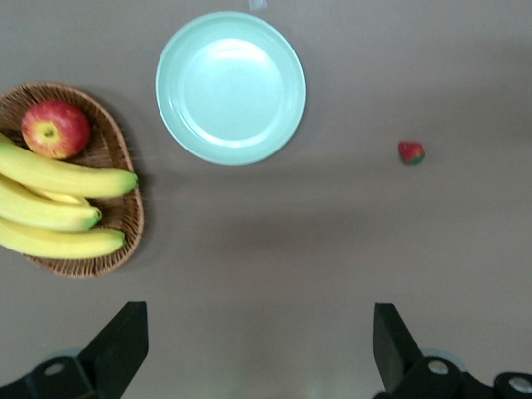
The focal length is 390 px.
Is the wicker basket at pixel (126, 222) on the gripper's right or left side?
left
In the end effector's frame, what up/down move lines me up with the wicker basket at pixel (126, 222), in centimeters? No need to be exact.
5cm down
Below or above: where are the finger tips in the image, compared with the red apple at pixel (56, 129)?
below
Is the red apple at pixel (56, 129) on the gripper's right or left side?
left
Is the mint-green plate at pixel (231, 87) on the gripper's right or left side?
left
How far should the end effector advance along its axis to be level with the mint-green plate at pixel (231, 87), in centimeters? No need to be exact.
37cm
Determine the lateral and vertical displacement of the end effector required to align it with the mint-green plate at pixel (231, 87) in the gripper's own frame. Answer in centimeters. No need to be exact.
7cm left, 14cm up
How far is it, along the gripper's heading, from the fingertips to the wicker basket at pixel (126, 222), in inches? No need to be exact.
15in
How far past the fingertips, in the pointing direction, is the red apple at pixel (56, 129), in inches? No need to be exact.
12in
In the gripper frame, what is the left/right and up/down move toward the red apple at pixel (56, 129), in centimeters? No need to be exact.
27cm left, 8cm up
